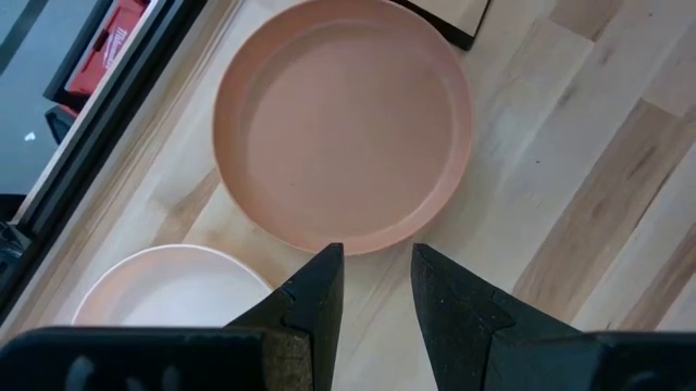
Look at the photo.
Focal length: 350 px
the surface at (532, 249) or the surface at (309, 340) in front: surface at (309, 340)
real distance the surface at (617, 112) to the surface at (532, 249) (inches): 4.4
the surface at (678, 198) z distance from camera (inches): 9.2
